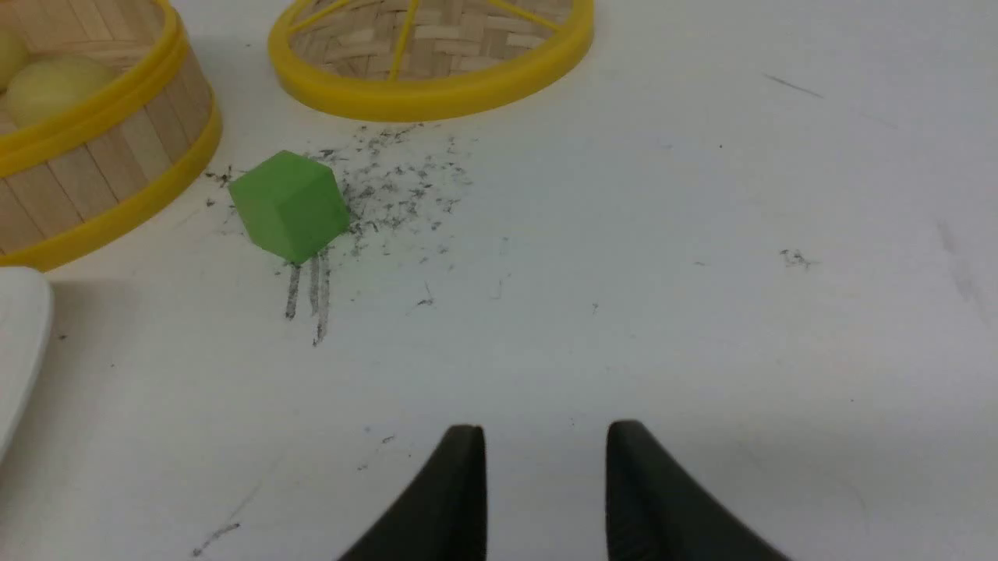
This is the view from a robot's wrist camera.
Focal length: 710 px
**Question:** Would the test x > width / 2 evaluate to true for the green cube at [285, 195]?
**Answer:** no

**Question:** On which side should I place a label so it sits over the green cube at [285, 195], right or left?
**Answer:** left

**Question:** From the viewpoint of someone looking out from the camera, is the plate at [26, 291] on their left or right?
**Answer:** left

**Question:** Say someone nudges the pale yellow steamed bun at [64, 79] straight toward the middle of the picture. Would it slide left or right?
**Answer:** right

